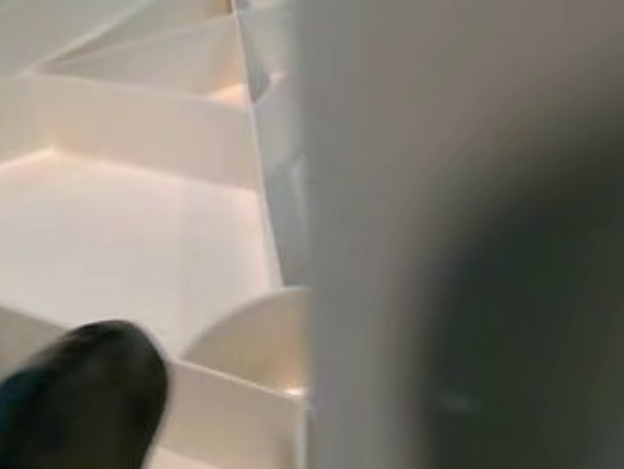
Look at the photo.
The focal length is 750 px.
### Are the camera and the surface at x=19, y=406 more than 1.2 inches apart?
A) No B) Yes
B

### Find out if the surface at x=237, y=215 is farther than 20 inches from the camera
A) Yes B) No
B

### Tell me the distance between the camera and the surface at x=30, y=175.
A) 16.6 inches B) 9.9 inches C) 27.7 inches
B

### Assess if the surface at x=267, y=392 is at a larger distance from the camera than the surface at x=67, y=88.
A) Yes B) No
B

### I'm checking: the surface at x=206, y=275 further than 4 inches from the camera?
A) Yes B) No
A

